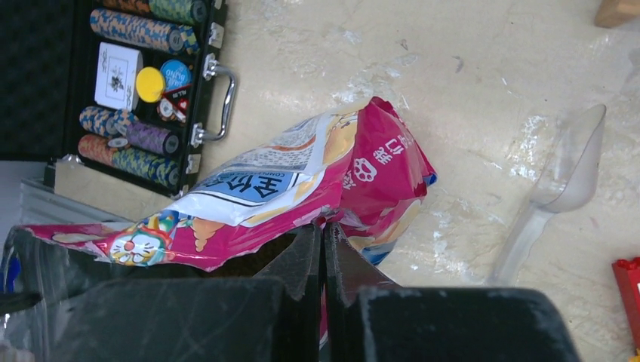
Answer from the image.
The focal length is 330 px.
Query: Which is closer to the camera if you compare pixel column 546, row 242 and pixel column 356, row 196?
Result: Pixel column 356, row 196.
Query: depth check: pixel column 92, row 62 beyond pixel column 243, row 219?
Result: Yes.
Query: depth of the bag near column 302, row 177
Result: 174 mm.
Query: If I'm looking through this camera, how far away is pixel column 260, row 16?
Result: 447 mm.
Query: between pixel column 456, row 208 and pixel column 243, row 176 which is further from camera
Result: Pixel column 456, row 208.
